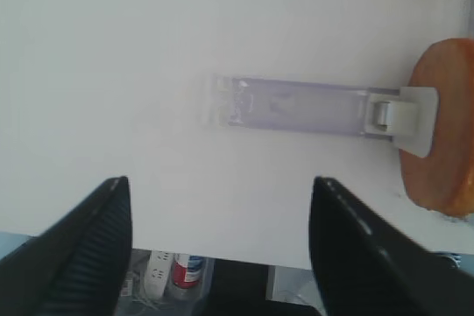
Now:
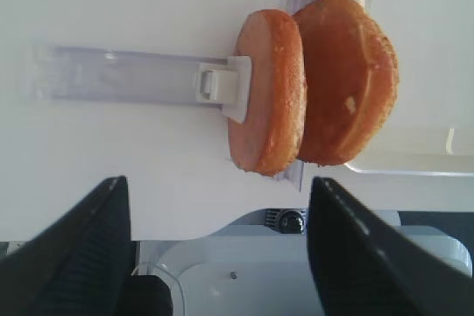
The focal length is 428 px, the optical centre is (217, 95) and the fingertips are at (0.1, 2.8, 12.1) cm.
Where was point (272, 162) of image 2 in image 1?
[468, 202]
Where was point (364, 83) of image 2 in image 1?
out of view
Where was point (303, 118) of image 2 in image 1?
out of view
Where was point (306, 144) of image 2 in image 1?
out of view
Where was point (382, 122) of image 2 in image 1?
out of view
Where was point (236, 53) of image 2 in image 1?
[412, 84]
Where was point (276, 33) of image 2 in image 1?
out of view
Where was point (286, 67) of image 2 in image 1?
out of view
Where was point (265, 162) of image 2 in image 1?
[458, 202]
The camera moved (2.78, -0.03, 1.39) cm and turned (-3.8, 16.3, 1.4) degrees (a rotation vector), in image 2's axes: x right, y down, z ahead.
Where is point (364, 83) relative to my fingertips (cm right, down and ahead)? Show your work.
Match in image 1: out of view, so can't triangulate
Depth by eye ≈ 20.9 cm
Right of the camera = (x - centre x) × depth / focal length = (364 - 217) × 20.9 / 428 = 7.2 cm
Down from the camera = (y - centre y) × depth / focal length = (83 - 95) × 20.9 / 428 = -0.6 cm
Offset = (right, down, depth) - fingertips = (7.2, -0.6, 20.9) - (0.1, 2.8, 12.1) = (7.1, -3.4, 8.8) cm
Between the fingers? no
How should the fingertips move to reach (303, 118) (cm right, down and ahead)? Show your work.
Match in image 1: out of view, so can't triangulate
Depth by eye ≈ 20.4 cm
Right of the camera = (x - centre x) × depth / focal length = (303 - 217) × 20.4 / 428 = 4.1 cm
Down from the camera = (y - centre y) × depth / focal length = (118 - 95) × 20.4 / 428 = 1.1 cm
Offset = (right, down, depth) - fingertips = (4.1, 1.1, 20.4) - (0.1, 2.8, 12.1) = (4.0, -1.7, 8.3) cm
Between the fingers? no
